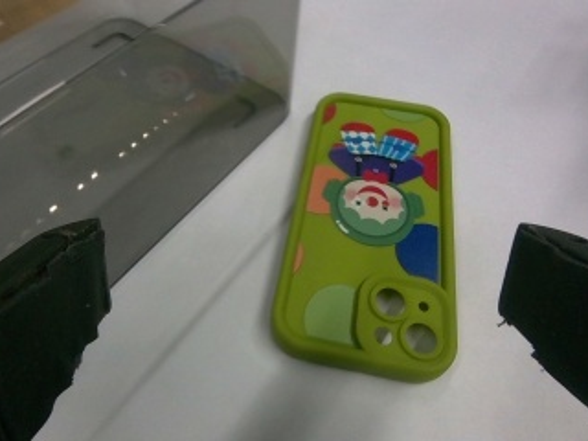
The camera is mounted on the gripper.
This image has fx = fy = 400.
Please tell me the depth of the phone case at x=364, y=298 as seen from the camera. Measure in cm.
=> The depth of the phone case at x=364, y=298 is 16.7 centimetres.
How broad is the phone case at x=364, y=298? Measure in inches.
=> In reality, the phone case at x=364, y=298 is 2.9 inches wide.
